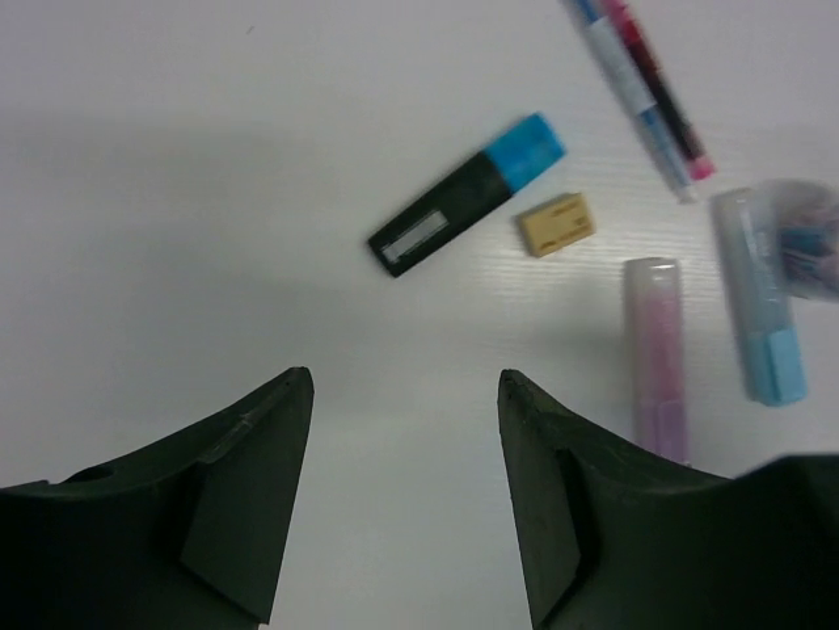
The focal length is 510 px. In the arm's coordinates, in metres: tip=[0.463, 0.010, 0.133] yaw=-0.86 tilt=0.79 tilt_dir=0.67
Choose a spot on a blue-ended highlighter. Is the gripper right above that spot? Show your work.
Blue-ended highlighter: at (466, 210)
Going straight down, the gripper lands at: (403, 329)
Gap right in the image ≈ 0.031 m
Gap up in the image ≈ 0.059 m
Image right, in the arm's axes = (cos(yaw), sin(yaw)) = (cos(-0.86), sin(-0.86)) = (0.652, -0.758)
Image up, in the arm's axes = (-sin(yaw), cos(yaw)) = (0.758, 0.652)
Move = gap right × image right + gap up × image up = 0.031 × (0.652, -0.758) + 0.059 × (0.758, 0.652) = (0.065, 0.015) m
New position = tip + move = (0.463, 0.010) + (0.065, 0.015) = (0.528, 0.025) m
Length of the move = √(0.065² + 0.015²) = 0.067 m
Lined up (within 0.02 m)? 0.067 ≥ 0.02, so no
